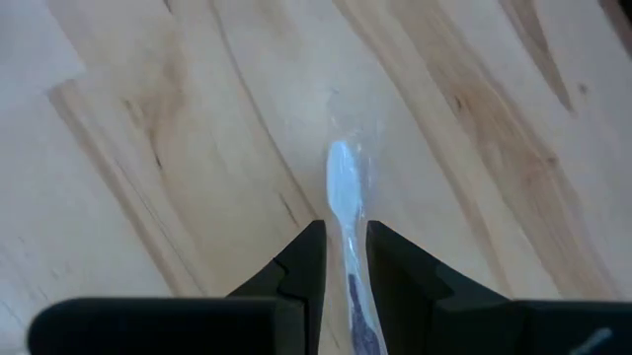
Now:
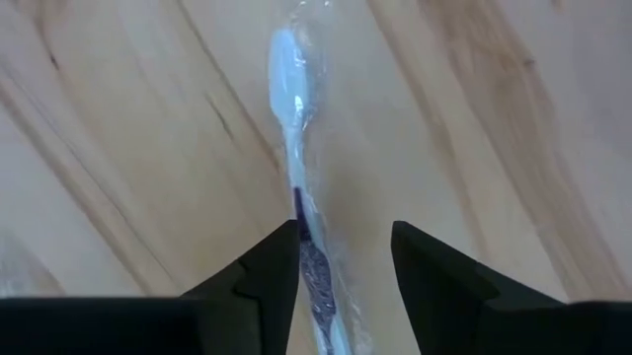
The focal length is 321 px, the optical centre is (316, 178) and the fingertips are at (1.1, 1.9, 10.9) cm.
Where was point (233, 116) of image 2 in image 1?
[299, 210]
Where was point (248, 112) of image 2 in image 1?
[312, 207]
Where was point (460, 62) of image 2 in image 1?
[492, 161]
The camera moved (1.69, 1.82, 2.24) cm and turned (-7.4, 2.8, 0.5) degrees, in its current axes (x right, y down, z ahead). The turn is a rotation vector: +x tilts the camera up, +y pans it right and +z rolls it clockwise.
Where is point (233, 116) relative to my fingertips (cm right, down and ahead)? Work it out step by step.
Match in image 1: (299, 210)
Lens distortion: small
Corrected for the turn = (299, 210) rotated by (7.4, -2.8, -0.5) degrees = (283, 169)
Disparity in y = 169 - 116 = 53 px
Pixels from centre = 169 - 178 = -9 px
Depth = (focal length * move down - pixels from centre * move ahead) / disparity = (321 * 1.82 - (-9) * 2.24) / 53 = (584.22 - (-20.16)) / 53 = 604.38 / 53 = 11.4 cm
Right of the camera = (x - centre x) * depth / focal length = (233 - 316) * 11.4 / 321 = -2.9 cm
Down from the camera = (y - centre y) * depth / focal length = (116 - 178) * 11.4 / 321 = -2.2 cm
Offset = (right, down, depth) - fingertips = (-2.9, -2.2, 11.4) - (1.1, 1.9, 10.9) = (-4.0, -4.1, 0.5) cm
Between the fingers? no
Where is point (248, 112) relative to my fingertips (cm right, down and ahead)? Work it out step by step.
Match in image 1: (312, 207)
Lens distortion: small
Corrected for the turn = (312, 207) rotated by (7.4, -2.8, -0.5) degrees = (296, 166)
Disparity in y = 166 - 112 = 54 px
Pixels from centre = 166 - 178 = -12 px
Depth = (focal length * move down - pixels from centre * move ahead) / disparity = (321 * 1.82 - (-12) * 2.24) / 54 = (584.22 - (-26.88)) / 54 = 611.1 / 54 = 11.3 cm
Right of the camera = (x - centre x) * depth / focal length = (248 - 316) * 11.3 / 321 = -2.4 cm
Down from the camera = (y - centre y) * depth / focal length = (112 - 178) * 11.3 / 321 = -2.3 cm
Offset = (right, down, depth) - fingertips = (-2.4, -2.3, 11.3) - (1.1, 1.9, 10.9) = (-3.5, -4.2, 0.4) cm
Between the fingers? no
